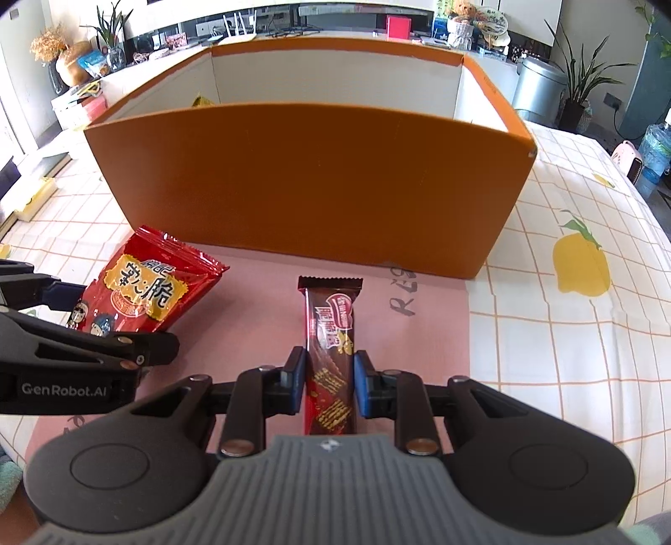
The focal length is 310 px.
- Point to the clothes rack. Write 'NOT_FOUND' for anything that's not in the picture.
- NOT_FOUND
- Would you say point (384,356) lies more than 8 centimetres from where the camera is? Return a boolean.
- True
- Guess how far point (258,185) is from the lens. (Unit: centimeters) No need to be exact. Write numbers in words.
- Eighteen centimetres
- How far does the chocolate bar lie from the point of view of this shot? (Unit: centimeters) No need to be exact. Write numbers in words. Write 'NOT_FOUND' for anything that's not in the picture.
- Fourteen centimetres
